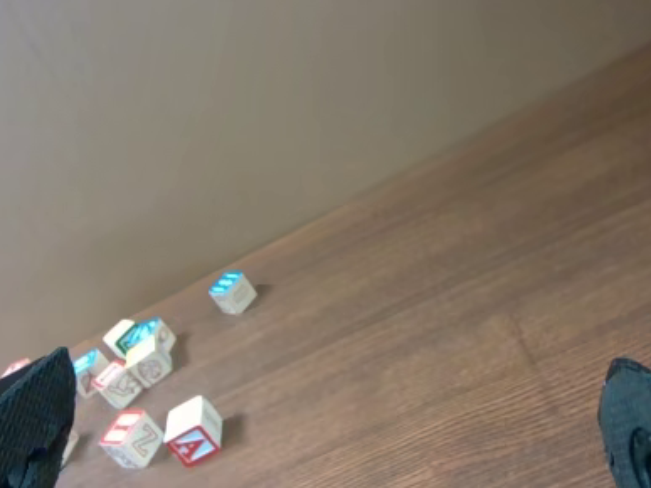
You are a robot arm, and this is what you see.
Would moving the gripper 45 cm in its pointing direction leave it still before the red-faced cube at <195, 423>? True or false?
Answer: false
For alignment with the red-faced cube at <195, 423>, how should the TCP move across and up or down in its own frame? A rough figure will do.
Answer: Aligning the claw with the red-faced cube at <195, 423> in the gripper's own frame takes 10 cm to the left and 24 cm down.
